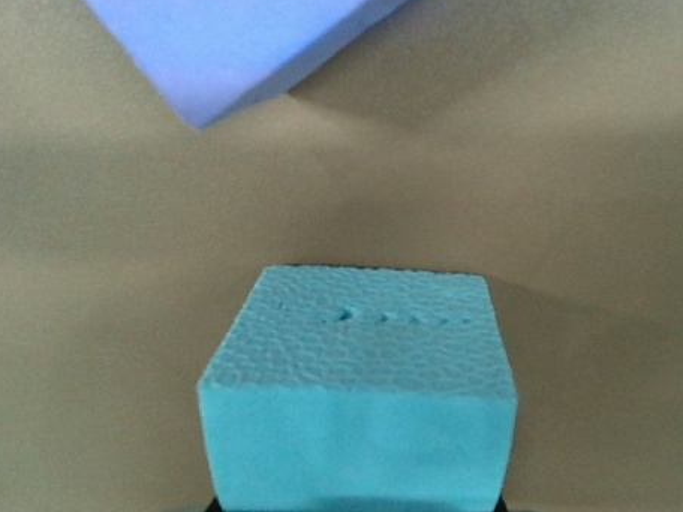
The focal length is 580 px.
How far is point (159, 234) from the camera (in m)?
0.156
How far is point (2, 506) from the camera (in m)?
0.200
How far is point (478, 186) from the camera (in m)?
0.147
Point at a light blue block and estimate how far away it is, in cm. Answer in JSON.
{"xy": [357, 388], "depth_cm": 10.3}
